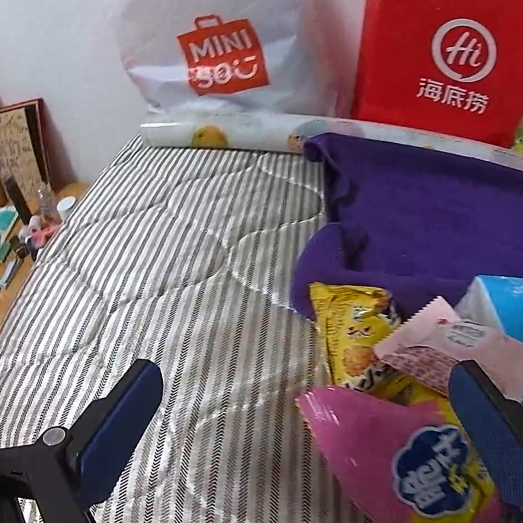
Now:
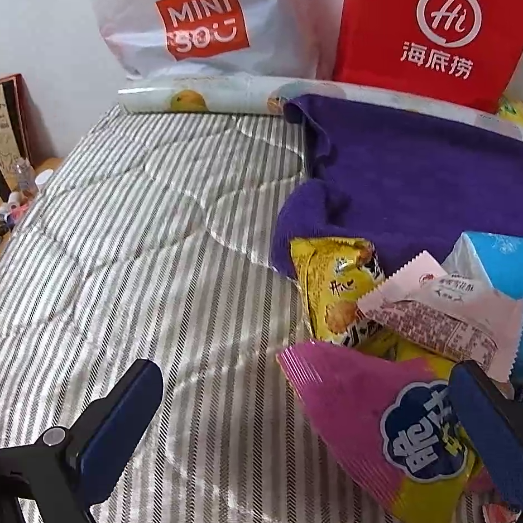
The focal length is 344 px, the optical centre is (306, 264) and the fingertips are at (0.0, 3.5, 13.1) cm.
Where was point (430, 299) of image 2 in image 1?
[443, 345]
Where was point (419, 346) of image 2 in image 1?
[431, 390]
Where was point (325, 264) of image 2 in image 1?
[343, 310]
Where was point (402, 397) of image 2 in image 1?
[413, 440]
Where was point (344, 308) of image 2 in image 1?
[361, 352]
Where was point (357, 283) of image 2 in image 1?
[374, 329]
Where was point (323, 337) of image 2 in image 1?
[340, 379]
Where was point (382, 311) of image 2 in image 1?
[396, 356]
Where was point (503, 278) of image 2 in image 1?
[514, 322]
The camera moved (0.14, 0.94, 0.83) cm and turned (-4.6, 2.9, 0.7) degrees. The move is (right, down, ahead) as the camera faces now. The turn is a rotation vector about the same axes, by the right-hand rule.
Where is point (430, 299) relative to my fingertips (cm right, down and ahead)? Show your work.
Match in image 1: (443, 345)
Lens distortion: too large to triangulate
Estimated depth: about 14.9 cm
Right of the camera: about 5.6 cm
Down from the camera: about 1.6 cm
Offset = (right, down, depth) - fingertips = (5.6, 1.6, 14.9) - (0.0, 3.5, 13.1) = (5.6, -1.9, 1.8) cm
Is that point where the fingertips would close? no
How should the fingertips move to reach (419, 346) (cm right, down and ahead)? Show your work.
Match in image 1: (431, 390)
Lens distortion: too large to triangulate
Estimated depth: about 14.2 cm
Right of the camera: about 5.0 cm
Down from the camera: about 3.6 cm
Offset = (right, down, depth) - fingertips = (5.0, 3.6, 14.2) - (0.0, 3.5, 13.1) = (5.0, 0.1, 1.1) cm
Is that point where the fingertips would close? maybe
